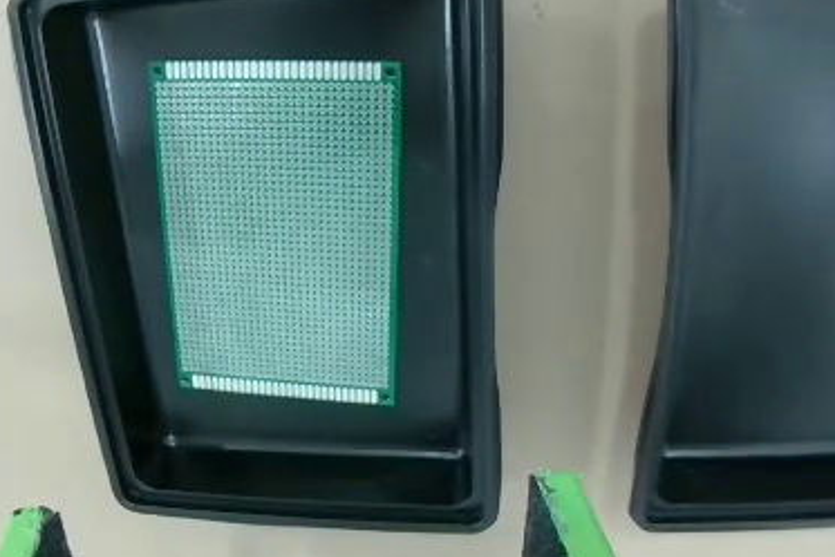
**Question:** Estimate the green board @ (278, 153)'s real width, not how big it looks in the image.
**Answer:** 7.8 centimeters

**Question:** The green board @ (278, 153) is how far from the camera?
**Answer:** 25.0 centimeters

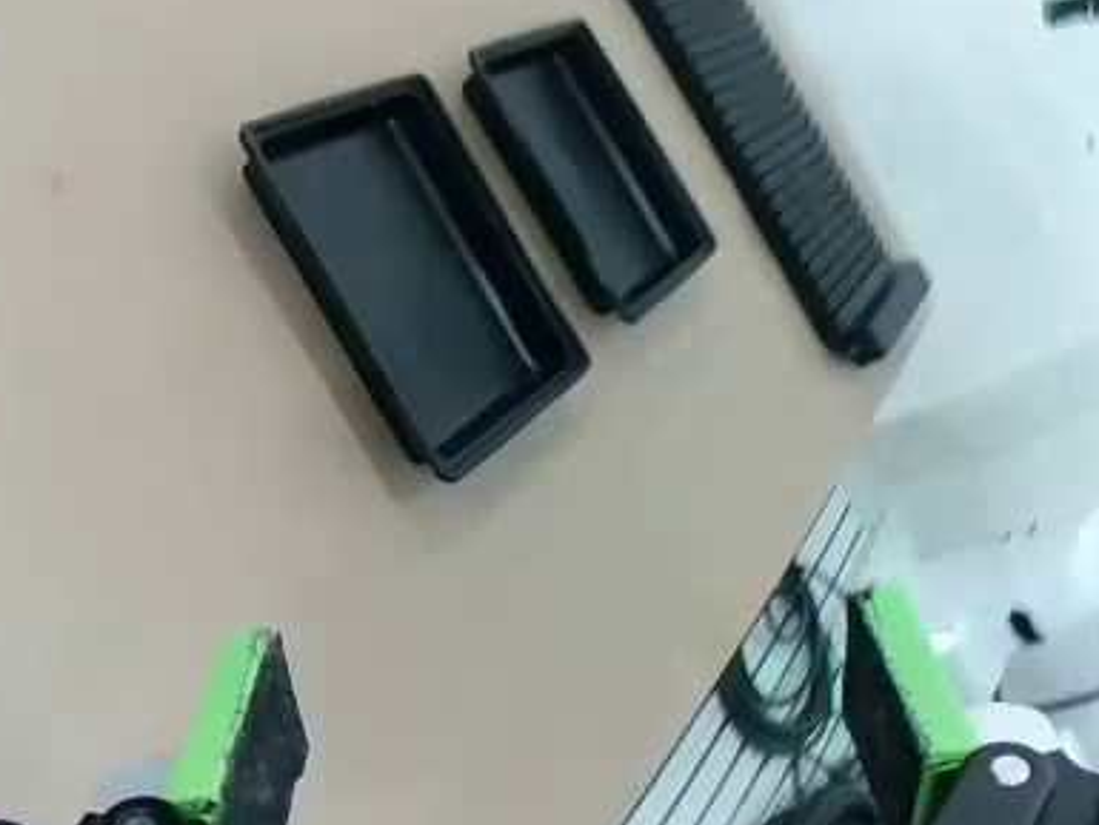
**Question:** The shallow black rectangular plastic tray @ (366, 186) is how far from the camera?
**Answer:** 52.3 centimeters

